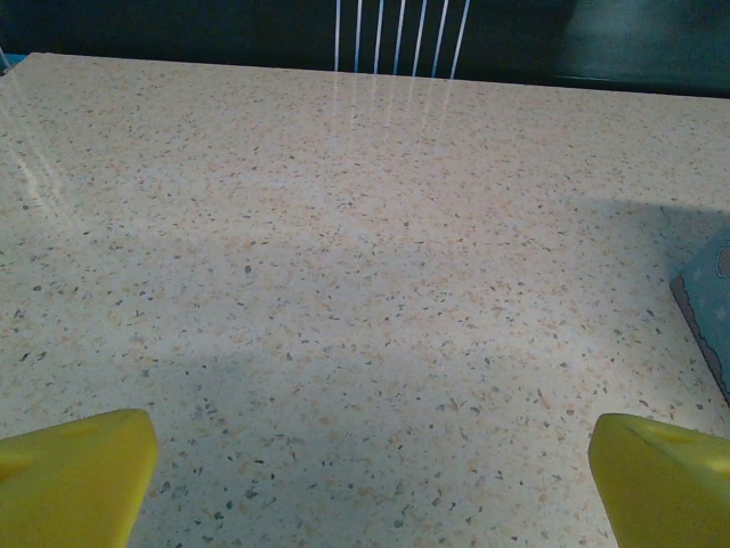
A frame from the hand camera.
distance camera to the point at <242, 502> (cm): 15.6
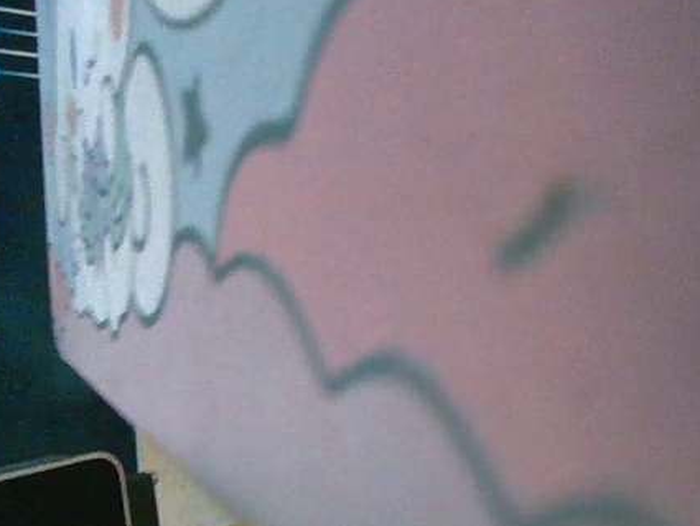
distance camera to the point at <33, 498> (cm): 14.6
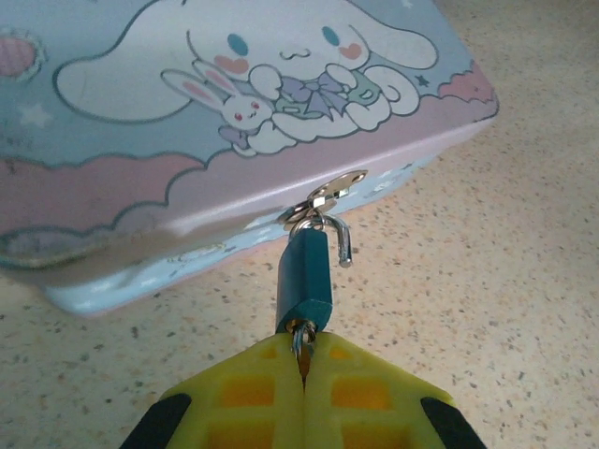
distance camera to the point at <330, 50> (cm): 11.7
